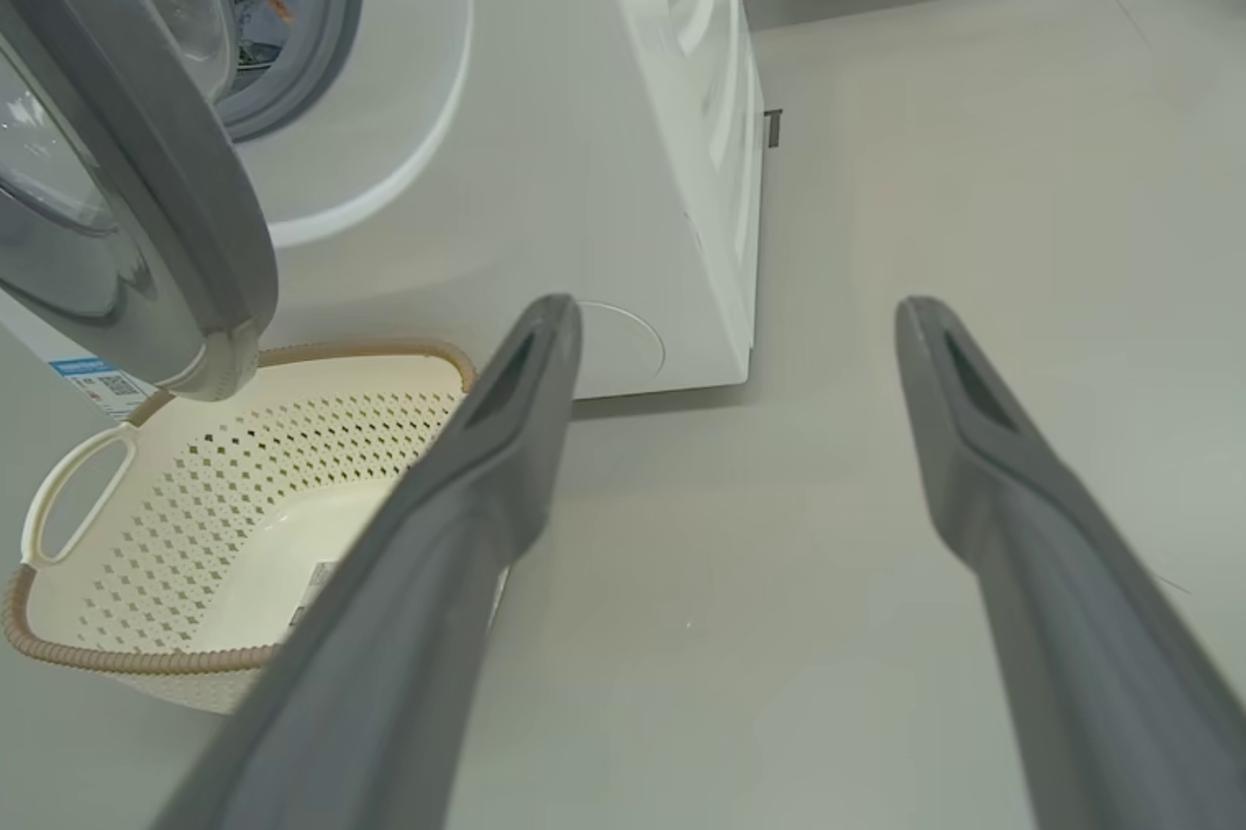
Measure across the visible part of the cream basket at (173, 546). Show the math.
Actual size: about 25.1 cm
Endpoints: (83, 669), (322, 346)
Apparent size = sqrt((322 - 83)^2 + (669 - 346)^2) = 402 px
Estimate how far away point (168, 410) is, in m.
0.596
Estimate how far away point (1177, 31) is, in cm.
92.5
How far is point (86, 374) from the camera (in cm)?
67.4
